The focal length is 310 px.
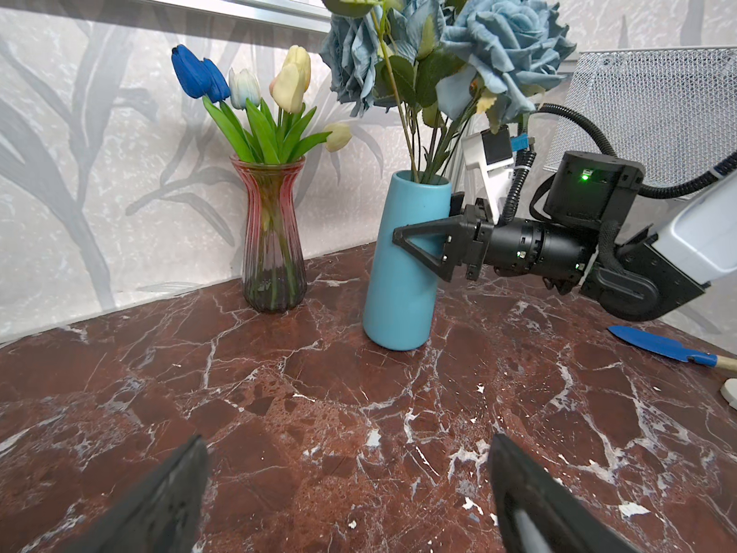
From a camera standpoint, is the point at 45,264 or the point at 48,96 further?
the point at 45,264

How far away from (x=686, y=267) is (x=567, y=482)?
21.3 cm

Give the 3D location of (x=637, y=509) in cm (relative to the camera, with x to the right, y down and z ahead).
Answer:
(24.7, 20.1, 30.5)

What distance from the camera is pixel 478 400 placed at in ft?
1.277

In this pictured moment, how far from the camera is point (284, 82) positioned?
12.50 inches

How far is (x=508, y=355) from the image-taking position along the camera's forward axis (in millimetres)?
461

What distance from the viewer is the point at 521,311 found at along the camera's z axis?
0.563m

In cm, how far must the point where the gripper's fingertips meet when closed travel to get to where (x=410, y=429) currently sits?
27.7

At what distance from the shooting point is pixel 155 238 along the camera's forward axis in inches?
18.95

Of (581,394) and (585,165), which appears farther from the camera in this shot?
(581,394)

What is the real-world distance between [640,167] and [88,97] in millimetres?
623

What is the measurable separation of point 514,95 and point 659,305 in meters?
0.220

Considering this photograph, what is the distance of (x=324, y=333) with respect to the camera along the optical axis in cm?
45.7

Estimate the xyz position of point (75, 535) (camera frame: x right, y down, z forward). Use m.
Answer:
(-0.232, 0.191, 0.229)

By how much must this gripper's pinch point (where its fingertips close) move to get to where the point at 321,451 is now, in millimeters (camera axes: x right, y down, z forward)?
(-41, 115, 217)

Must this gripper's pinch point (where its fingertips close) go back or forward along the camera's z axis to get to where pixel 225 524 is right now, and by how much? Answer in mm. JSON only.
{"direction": "forward", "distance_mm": 156}

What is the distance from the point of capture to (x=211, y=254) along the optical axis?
1.810 feet

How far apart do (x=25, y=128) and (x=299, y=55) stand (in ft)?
1.123

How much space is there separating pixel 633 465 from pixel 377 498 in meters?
0.274

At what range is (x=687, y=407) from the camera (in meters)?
0.419

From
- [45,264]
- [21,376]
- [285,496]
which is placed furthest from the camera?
[45,264]

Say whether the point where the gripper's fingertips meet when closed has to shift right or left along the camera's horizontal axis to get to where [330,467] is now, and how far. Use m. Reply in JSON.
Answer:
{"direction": "left", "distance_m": 0.030}

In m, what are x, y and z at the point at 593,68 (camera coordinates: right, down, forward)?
(0.391, -0.341, 0.569)

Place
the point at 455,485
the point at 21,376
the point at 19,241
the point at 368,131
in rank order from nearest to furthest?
1. the point at 455,485
2. the point at 21,376
3. the point at 19,241
4. the point at 368,131

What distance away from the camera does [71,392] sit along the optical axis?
12.85 inches

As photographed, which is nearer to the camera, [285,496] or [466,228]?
[285,496]

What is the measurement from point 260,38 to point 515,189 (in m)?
0.436
